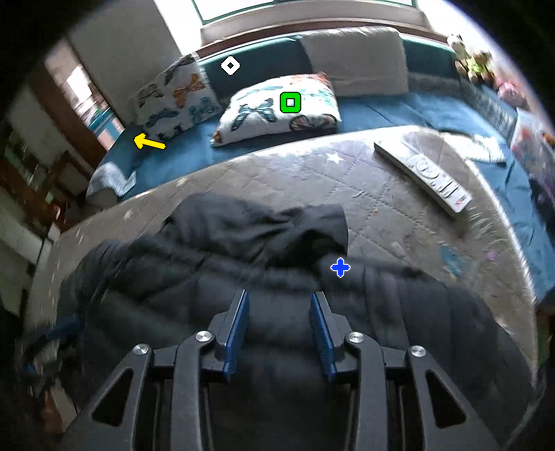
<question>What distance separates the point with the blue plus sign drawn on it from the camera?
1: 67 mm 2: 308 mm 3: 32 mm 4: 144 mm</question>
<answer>4: 144 mm</answer>
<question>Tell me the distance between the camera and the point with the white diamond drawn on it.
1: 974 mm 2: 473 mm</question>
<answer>1: 974 mm</answer>
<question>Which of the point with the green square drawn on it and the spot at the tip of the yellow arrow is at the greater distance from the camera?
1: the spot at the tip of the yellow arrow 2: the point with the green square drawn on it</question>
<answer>1: the spot at the tip of the yellow arrow</answer>
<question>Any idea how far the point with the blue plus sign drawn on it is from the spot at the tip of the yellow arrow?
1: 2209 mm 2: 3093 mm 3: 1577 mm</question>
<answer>3: 1577 mm</answer>
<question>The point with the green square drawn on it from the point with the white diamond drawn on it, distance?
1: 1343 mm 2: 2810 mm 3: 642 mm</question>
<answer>3: 642 mm</answer>
